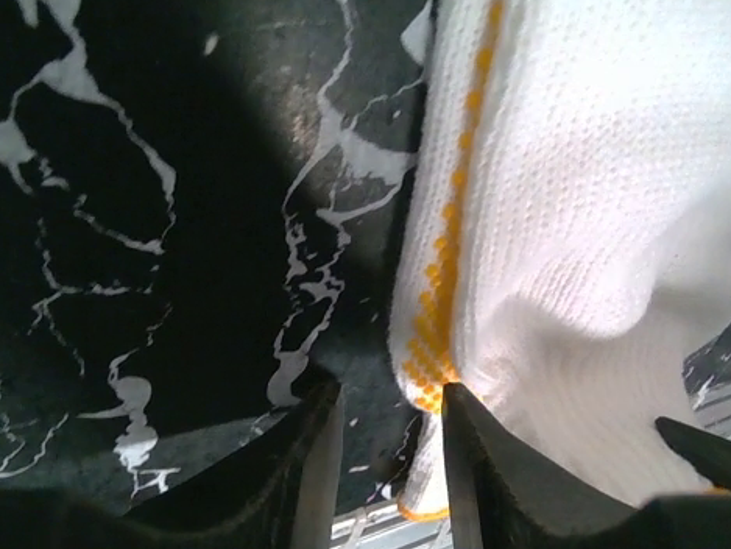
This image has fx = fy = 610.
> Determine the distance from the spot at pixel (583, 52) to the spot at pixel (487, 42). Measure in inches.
0.7 inches
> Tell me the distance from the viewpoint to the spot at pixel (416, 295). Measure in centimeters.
13.1 centimeters
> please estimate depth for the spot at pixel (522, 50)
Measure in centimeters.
9.7 centimeters
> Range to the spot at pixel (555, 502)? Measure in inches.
2.9 inches
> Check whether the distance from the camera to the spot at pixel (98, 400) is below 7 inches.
Yes
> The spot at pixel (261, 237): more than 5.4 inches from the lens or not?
No
